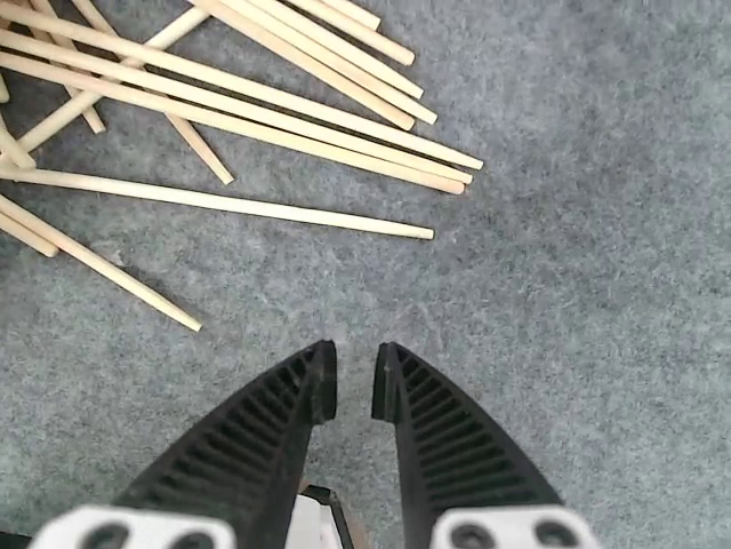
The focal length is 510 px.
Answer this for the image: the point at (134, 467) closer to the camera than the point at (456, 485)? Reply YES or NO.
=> NO.
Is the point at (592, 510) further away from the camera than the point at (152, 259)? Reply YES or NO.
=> YES.
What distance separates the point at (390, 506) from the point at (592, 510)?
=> 0.104m.
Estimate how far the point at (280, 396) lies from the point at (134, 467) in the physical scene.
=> 0.164m.
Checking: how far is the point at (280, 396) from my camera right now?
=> 0.111m.
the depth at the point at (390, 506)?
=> 0.247m.
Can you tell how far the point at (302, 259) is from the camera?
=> 0.226m.
